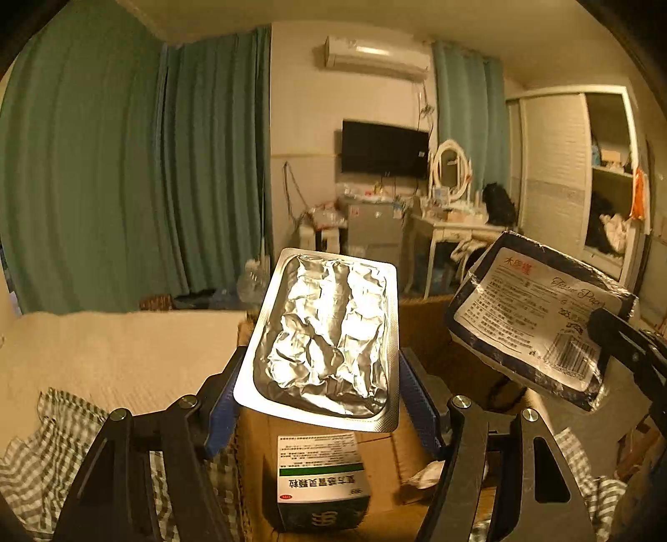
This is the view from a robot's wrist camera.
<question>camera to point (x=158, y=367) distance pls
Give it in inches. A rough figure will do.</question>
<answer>13 inches</answer>
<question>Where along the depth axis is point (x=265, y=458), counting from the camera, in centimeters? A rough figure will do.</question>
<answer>20 centimeters</answer>
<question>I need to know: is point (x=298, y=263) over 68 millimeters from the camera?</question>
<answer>yes</answer>
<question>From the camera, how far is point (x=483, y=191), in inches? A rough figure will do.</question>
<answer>74 inches</answer>
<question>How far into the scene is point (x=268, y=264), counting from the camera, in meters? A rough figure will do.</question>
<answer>2.06 meters</answer>
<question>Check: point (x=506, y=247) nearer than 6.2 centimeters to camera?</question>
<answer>no</answer>
